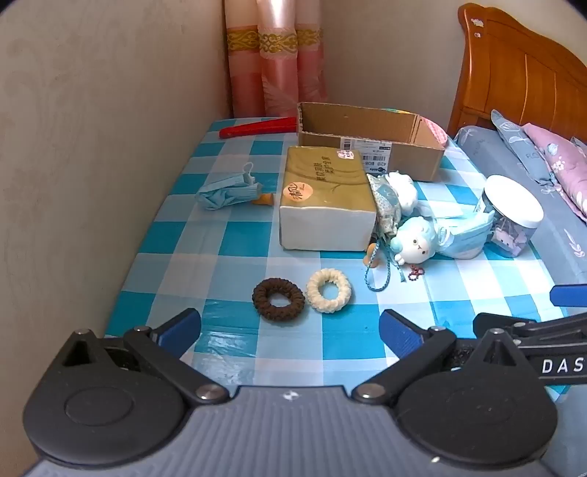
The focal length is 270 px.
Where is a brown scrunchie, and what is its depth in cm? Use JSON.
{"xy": [278, 299], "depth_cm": 25.8}
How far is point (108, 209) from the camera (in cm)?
24.1
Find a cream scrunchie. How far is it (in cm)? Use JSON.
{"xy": [328, 290], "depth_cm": 26.6}
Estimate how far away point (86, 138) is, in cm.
18.9
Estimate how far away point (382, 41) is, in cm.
90.1
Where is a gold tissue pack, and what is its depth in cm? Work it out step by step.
Location: (325, 196)
Edges: (280, 196), (374, 202)
Apparent size = √((374 − 280)² + (202 − 196)²) = 94 px
Actual size ≈ 9.5 cm
Distance = focal length × actual size ÷ apparent size = 270 × 9.5 ÷ 94 = 27.3 cm
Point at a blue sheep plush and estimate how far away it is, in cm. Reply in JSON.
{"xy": [416, 245], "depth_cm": 25.8}
